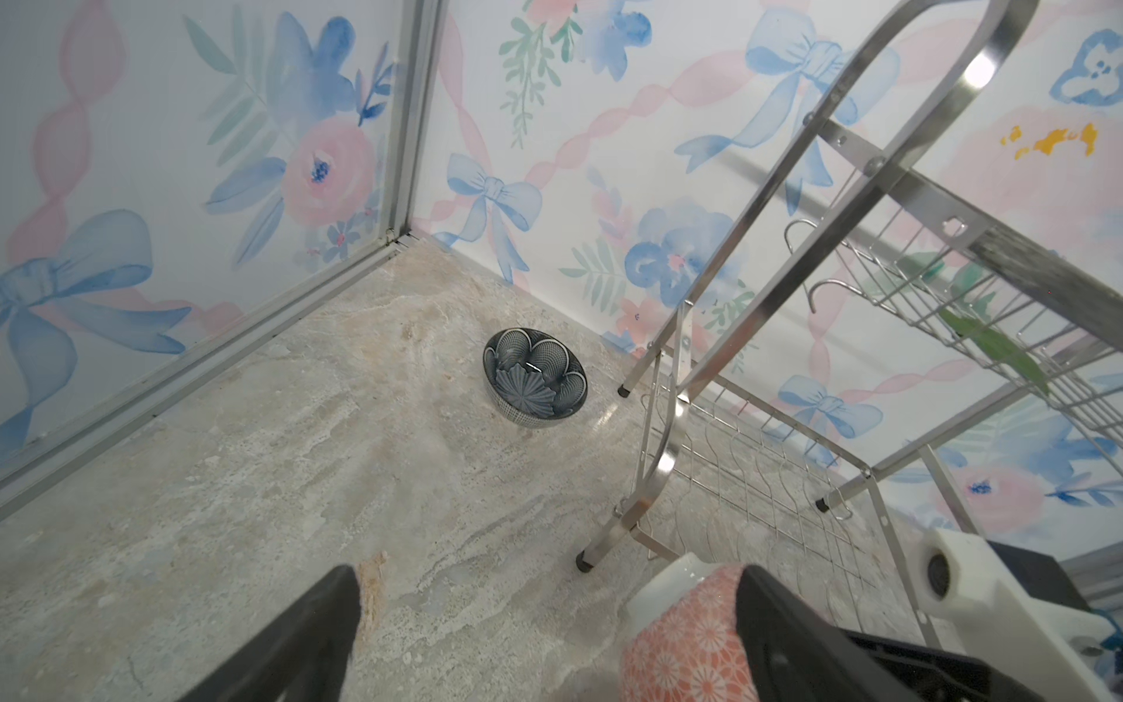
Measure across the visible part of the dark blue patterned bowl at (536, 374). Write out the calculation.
Real size ≈ 10.6 cm
Opposite edges: (513, 328), (554, 422)
Size in pixels = √((554 - 513)² + (422 - 328)²) = 103 px
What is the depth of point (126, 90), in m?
0.250
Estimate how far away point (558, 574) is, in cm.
33.9
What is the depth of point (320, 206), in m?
0.467
